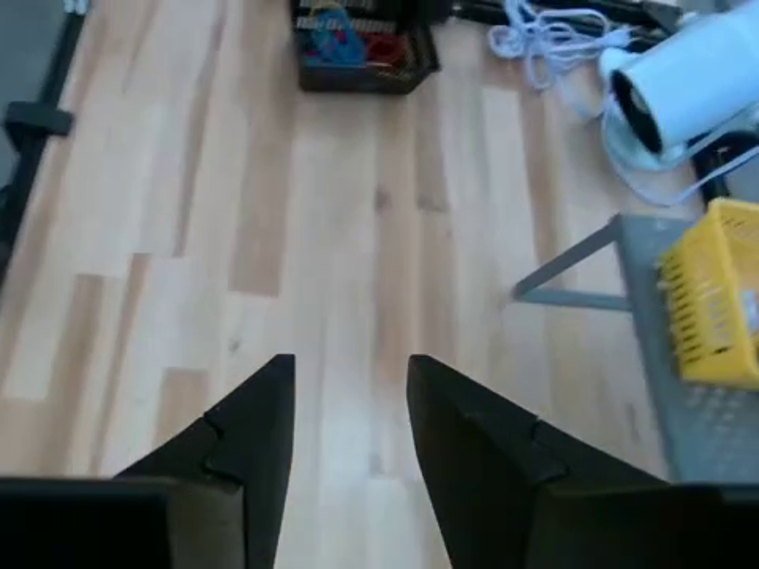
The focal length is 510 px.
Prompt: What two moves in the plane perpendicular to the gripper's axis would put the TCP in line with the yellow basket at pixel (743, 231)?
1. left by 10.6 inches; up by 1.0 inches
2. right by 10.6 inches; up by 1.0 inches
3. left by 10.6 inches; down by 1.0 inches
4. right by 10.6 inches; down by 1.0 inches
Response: 4

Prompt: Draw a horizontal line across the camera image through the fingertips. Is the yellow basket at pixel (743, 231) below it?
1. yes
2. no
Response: 2

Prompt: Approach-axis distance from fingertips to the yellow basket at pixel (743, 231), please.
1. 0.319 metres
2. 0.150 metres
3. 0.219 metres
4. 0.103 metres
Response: 3

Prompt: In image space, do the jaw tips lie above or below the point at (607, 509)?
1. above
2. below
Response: 1

